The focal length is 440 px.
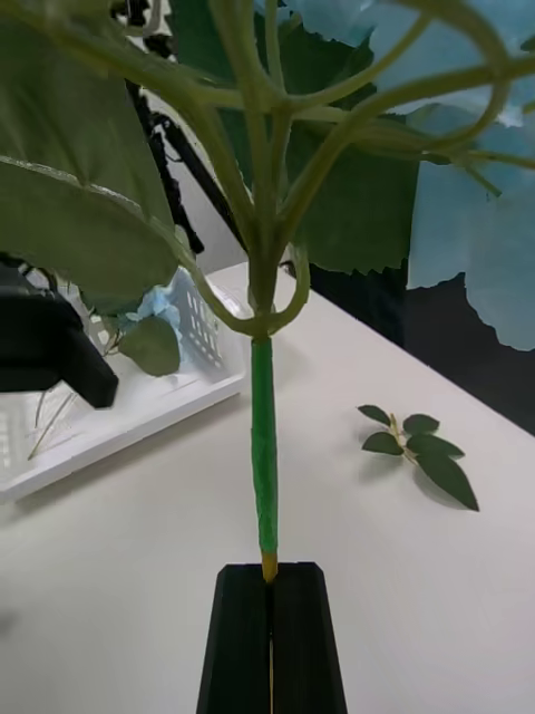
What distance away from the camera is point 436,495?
0.437 m

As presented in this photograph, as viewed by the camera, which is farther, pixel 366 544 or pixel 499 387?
pixel 499 387

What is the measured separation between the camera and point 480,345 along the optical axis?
1730 millimetres

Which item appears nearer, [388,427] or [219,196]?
[388,427]

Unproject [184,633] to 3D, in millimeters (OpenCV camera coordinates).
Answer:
(-66, 233, 369)

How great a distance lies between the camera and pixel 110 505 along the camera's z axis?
48.6 cm

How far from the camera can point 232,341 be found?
578mm

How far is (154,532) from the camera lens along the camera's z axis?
1.478ft

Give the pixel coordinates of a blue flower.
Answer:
(156, 314)

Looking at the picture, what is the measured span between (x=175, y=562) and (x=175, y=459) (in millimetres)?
132

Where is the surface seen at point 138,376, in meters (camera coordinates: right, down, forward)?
(-0.185, 0.027, 0.660)

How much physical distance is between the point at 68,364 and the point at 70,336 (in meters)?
0.017

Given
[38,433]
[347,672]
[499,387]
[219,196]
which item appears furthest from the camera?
[499,387]

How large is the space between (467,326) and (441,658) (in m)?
1.720

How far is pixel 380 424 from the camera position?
1.721 feet

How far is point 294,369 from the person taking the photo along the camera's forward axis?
24.81 inches

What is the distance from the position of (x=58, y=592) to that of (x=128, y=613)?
0.078 metres

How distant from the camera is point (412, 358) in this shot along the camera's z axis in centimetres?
61.0
